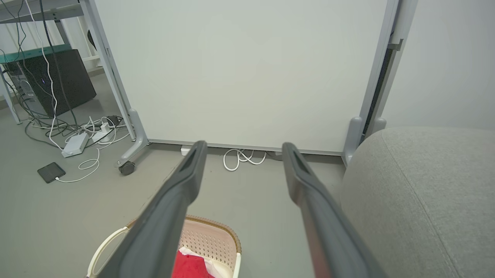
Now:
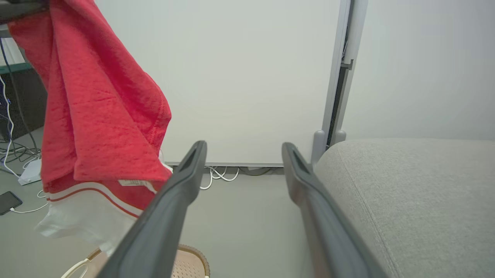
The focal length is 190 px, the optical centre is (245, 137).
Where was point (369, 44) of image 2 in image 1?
[423, 21]
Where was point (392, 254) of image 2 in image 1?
[449, 248]
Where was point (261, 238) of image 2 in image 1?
[288, 223]
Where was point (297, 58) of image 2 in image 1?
[339, 36]
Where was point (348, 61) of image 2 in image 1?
[396, 41]
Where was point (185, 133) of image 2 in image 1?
[215, 115]
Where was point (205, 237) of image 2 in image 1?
[233, 216]
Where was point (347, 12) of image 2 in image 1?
out of view
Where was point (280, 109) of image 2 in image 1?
[315, 92]
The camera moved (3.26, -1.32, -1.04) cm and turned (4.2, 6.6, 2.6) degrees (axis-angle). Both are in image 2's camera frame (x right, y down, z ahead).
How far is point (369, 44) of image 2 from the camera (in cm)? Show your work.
In image 1: (423, 21)
Lens distortion: too large to triangulate
Depth ~ 59.3 cm
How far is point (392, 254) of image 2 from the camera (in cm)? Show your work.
In image 1: (449, 248)
Lens distortion: too large to triangulate
Depth ~ 22.4 cm
